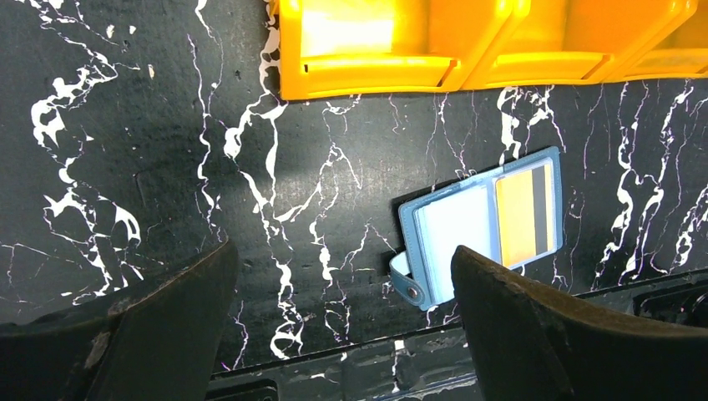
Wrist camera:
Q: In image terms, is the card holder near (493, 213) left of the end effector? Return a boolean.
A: False
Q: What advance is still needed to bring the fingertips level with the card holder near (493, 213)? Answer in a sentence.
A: Only counting the approach direction, the card holder near (493, 213) is forward of the fingertip plane by 0.108 m.
